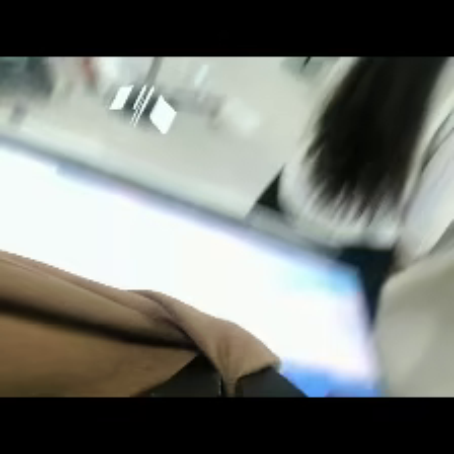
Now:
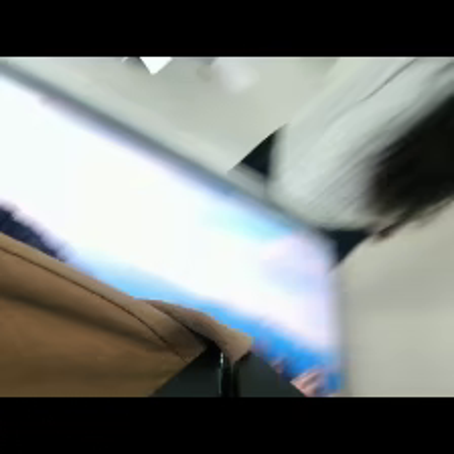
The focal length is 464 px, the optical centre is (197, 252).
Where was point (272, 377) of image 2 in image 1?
on the gripper
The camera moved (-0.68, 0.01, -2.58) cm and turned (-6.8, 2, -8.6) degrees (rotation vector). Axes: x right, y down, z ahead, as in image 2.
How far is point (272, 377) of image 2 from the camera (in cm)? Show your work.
Match in image 1: it moves with the camera, so can't triangulate
Estimated depth ≈ 14.9 cm
